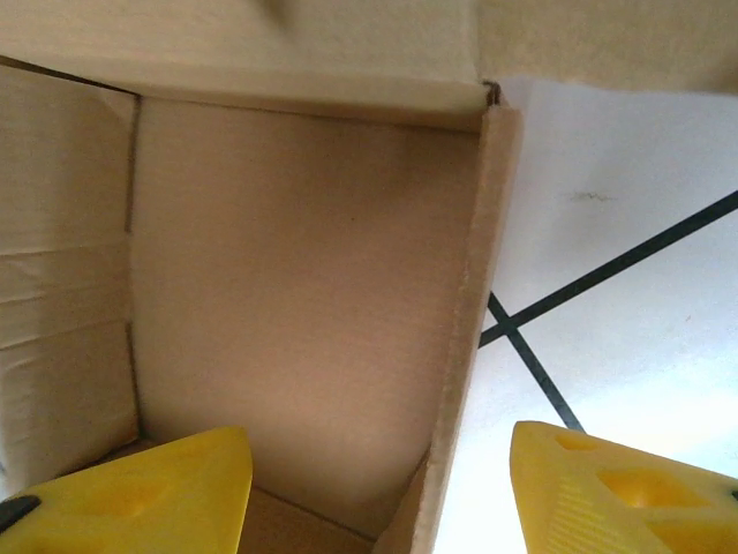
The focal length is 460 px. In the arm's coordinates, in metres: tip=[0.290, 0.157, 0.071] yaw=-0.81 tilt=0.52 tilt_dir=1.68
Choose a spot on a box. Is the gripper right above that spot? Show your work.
Box: at (300, 289)
Going straight down, the gripper lands at: (452, 361)
Error right in the picture ≈ -0.055 m
Error up in the picture ≈ 0.021 m
Picture right, in the arm's axes = (cos(yaw), sin(yaw)) = (cos(-0.81), sin(-0.81)) = (0.689, -0.724)
Picture up, in the arm's axes = (-sin(yaw), cos(yaw)) = (0.724, 0.689)
Move = error right · picture right + error up · picture up = -0.055 · (0.689, -0.724) + 0.021 · (0.724, 0.689) = (-0.023, 0.054) m
Target = tip + move = (0.290, 0.157) + (-0.023, 0.054) = (0.267, 0.211) m
Length of the move = √((-0.023)² + 0.054²) = 0.059 m
Lined up (within 0.02 m)? 0.059 ≥ 0.02, so no
